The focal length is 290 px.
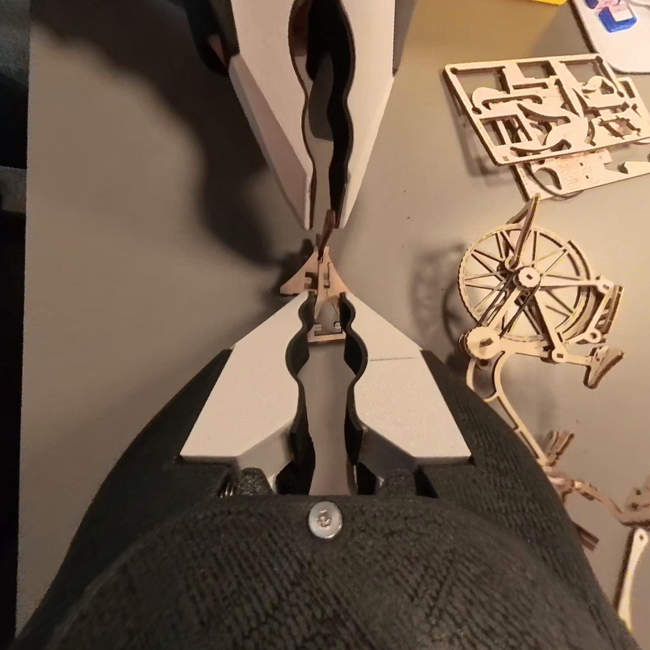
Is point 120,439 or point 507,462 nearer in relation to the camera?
point 507,462

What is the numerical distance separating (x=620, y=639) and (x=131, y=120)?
246 mm

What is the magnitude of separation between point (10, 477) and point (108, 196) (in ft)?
0.675

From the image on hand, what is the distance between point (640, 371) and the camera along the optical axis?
0.201 m

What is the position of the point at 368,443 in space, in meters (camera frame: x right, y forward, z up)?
(0.011, 0.070, -0.029)

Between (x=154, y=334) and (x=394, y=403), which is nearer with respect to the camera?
(x=394, y=403)

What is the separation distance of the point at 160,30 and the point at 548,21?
1.035 feet

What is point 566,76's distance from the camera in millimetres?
228

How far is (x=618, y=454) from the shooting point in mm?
186

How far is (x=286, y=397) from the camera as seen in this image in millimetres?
79

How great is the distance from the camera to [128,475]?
0.062 metres

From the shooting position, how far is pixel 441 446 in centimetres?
6.6

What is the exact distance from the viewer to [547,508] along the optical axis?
0.055 m

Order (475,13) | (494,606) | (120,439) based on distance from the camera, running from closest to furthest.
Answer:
1. (494,606)
2. (120,439)
3. (475,13)

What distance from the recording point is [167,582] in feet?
0.145

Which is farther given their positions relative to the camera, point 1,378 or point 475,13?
point 475,13

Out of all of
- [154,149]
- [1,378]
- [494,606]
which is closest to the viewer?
[494,606]

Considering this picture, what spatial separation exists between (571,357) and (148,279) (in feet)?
0.724

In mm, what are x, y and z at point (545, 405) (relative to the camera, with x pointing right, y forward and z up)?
(140, 181, -51)

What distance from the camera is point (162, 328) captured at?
14.5cm

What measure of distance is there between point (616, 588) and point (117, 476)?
272 millimetres

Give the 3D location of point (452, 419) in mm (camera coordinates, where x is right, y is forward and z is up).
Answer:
(32, 72, -24)

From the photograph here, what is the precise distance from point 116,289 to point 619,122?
0.390 metres
